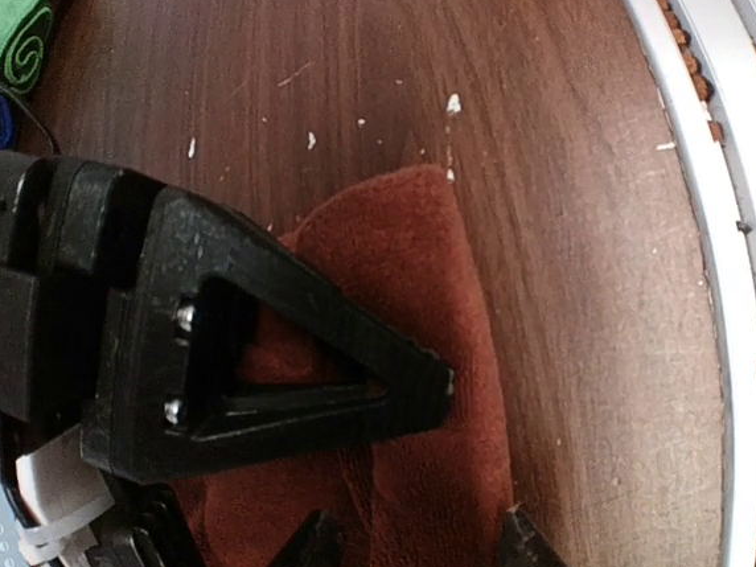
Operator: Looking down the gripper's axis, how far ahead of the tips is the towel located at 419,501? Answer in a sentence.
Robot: Projected onto the approach axis, the distance from the fingertips to the towel located at 419,501 comes to 2.5 centimeters.
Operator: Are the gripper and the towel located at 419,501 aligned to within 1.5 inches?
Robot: yes
